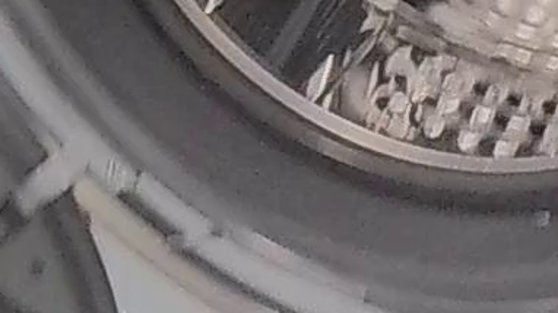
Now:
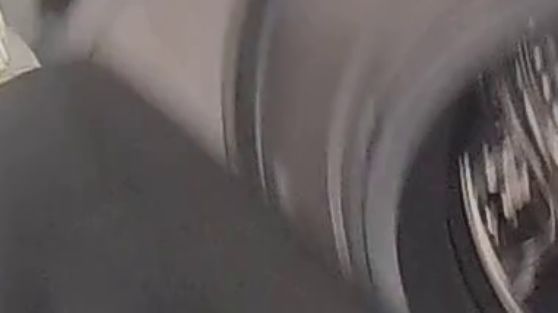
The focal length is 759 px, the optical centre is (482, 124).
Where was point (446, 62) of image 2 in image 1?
out of view
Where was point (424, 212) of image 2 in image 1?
out of view
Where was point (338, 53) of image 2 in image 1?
out of view
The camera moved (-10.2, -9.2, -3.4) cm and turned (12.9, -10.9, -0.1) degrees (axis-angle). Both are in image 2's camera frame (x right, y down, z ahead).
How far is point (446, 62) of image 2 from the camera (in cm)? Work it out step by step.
Match in image 1: out of view, so can't triangulate
Estimated depth ≈ 26.1 cm
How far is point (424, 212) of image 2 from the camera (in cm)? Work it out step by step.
Match in image 1: out of view, so can't triangulate
Estimated depth ≈ 34.0 cm
